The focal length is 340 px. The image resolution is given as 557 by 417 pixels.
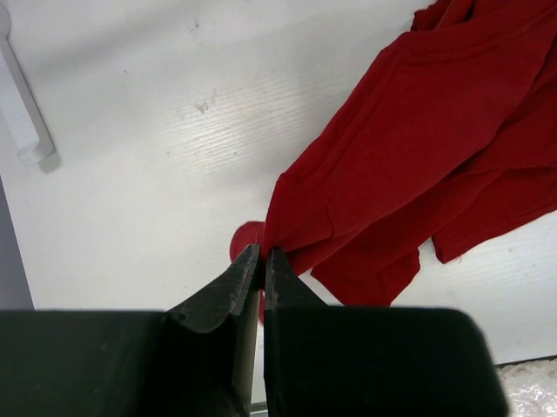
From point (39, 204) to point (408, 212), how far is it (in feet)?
1.365

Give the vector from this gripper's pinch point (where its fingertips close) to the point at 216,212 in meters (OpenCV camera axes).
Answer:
(-0.058, -0.019, 0.219)

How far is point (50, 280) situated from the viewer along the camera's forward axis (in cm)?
40.7

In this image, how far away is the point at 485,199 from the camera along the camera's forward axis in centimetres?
30.9

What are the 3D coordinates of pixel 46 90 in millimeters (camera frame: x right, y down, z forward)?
(-269, -146, 397)

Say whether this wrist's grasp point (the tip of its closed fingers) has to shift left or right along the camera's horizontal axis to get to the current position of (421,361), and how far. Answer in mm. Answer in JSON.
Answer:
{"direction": "right", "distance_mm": 19}

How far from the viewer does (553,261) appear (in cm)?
31.6

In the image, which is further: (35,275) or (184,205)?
(35,275)

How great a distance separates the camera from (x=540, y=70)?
278 mm

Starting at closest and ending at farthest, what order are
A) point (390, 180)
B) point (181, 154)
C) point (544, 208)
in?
point (390, 180) < point (544, 208) < point (181, 154)

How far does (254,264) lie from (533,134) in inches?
11.53

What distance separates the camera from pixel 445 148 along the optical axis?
265 millimetres

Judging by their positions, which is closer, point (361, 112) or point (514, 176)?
point (361, 112)

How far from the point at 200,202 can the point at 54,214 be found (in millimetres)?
185

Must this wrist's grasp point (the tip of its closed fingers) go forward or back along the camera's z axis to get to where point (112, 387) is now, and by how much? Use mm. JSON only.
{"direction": "back", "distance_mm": 116}

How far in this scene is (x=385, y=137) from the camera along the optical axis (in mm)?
260

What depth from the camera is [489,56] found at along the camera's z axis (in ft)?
0.884

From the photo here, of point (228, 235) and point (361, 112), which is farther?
point (228, 235)

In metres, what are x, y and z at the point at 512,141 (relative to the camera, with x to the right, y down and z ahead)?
(0.203, -0.062, 0.287)

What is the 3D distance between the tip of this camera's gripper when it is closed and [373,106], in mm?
172

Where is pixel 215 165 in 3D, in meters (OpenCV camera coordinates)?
(-0.064, -0.052, 0.367)

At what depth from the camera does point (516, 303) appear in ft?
1.057

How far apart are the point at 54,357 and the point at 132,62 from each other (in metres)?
0.416

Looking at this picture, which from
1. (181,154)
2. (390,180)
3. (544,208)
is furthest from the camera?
(181,154)

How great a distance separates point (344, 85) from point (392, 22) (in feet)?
0.249

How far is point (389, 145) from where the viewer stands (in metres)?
0.260

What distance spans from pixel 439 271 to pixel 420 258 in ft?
0.071
